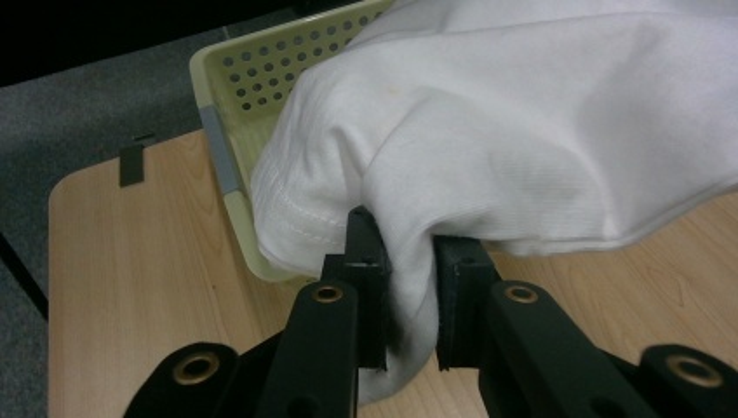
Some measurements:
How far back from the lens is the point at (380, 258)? 7.9 cm, roughly.
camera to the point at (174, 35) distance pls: 119.4 cm or so.
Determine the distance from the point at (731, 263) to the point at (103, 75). They're about 174.3 cm apart.
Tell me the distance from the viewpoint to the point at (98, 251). 30.0 cm, roughly.
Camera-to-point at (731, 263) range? 27.3 cm or so.
